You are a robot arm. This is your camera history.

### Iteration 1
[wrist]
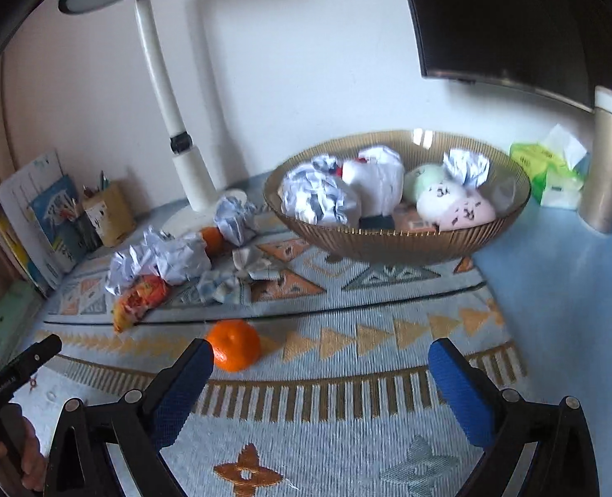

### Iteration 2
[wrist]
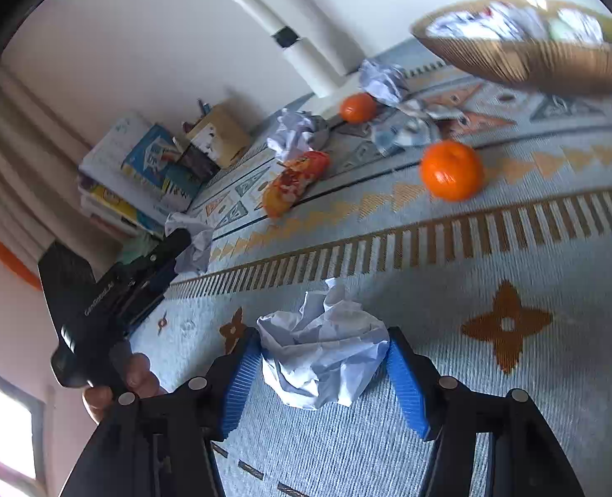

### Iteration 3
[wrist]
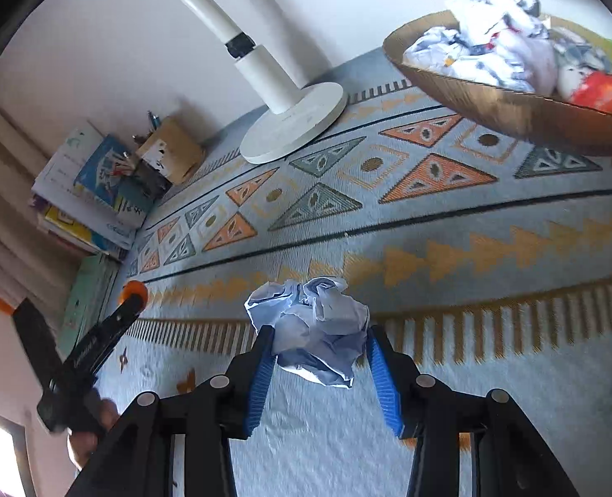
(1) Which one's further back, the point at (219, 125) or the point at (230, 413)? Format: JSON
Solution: {"value": "point at (219, 125)"}
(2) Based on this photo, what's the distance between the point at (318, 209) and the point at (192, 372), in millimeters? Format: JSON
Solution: {"value_mm": 182}
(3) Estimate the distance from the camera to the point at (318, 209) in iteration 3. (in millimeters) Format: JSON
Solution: {"value_mm": 208}
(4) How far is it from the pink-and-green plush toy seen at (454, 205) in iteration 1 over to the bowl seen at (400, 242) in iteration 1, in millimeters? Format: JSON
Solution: {"value_mm": 91}
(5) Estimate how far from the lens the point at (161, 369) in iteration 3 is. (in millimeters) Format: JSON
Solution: {"value_mm": 227}
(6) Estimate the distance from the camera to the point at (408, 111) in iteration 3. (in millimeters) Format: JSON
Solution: {"value_mm": 216}
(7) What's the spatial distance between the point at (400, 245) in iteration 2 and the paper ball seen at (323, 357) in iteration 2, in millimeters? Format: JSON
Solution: {"value_mm": 83}
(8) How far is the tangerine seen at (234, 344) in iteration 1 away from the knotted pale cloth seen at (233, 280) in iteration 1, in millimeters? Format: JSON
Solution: {"value_mm": 81}
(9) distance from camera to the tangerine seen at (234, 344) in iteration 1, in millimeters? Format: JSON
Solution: {"value_mm": 158}
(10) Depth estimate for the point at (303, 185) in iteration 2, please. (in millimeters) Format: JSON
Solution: {"value_mm": 241}
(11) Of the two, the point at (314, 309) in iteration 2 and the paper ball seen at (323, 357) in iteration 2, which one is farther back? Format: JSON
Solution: {"value": "point at (314, 309) in iteration 2"}
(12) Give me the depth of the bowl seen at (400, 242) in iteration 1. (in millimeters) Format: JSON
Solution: {"value_mm": 150}
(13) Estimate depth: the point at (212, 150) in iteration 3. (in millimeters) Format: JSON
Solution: {"value_mm": 458}
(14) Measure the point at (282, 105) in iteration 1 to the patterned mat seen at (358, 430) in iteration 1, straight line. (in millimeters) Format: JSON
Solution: {"value_mm": 426}
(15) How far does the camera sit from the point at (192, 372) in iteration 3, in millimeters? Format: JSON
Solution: {"value_mm": 197}
